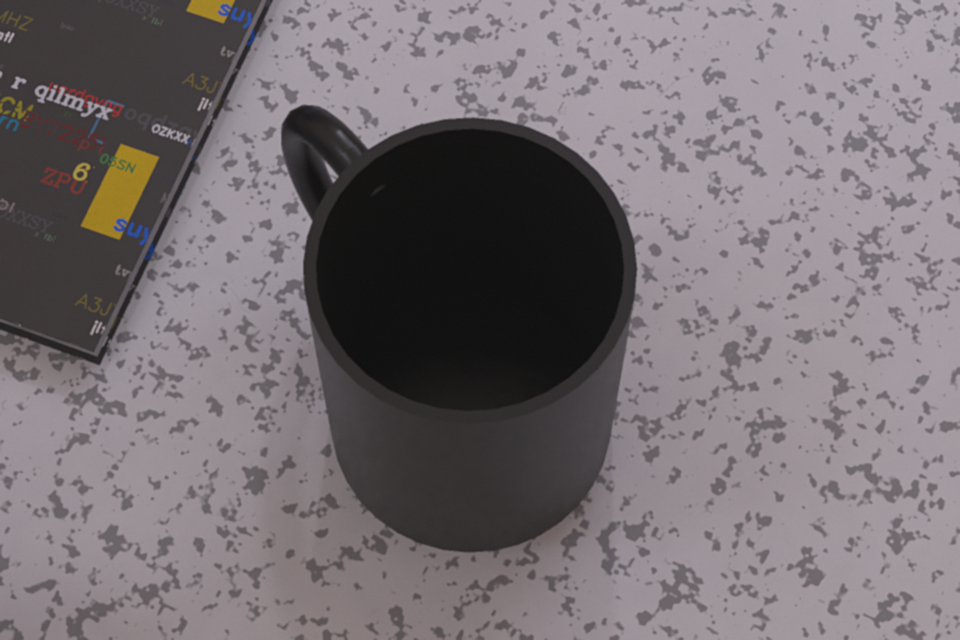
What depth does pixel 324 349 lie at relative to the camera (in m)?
0.489

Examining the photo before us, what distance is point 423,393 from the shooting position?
58.6 cm

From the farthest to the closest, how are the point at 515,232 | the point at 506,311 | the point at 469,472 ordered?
1. the point at 506,311
2. the point at 515,232
3. the point at 469,472

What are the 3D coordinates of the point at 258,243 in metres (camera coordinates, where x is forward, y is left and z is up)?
(0.608, 0.063, 0.022)

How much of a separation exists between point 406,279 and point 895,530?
0.147 metres

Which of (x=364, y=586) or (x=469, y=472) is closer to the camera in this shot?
(x=469, y=472)

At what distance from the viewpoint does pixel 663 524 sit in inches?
22.70

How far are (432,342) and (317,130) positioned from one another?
0.091 m

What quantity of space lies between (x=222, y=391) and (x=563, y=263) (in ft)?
0.342

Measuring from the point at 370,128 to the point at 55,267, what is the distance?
9.9 cm

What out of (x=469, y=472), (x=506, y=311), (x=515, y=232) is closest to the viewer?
(x=469, y=472)

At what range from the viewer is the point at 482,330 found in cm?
59.4

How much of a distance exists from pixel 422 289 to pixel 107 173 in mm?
96

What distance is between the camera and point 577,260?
546 millimetres

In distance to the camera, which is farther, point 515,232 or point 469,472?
point 515,232

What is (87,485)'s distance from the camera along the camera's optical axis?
58.1 centimetres

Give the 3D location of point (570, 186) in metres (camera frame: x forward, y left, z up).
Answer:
(0.514, -0.022, 0.032)

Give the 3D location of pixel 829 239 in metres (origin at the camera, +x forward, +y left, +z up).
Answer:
(0.609, -0.099, 0.023)

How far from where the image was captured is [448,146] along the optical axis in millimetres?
515

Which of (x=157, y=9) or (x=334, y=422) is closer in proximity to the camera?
(x=334, y=422)

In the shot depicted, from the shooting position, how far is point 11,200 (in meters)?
0.601

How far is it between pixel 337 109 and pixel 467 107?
38mm

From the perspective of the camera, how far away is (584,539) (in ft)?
1.887
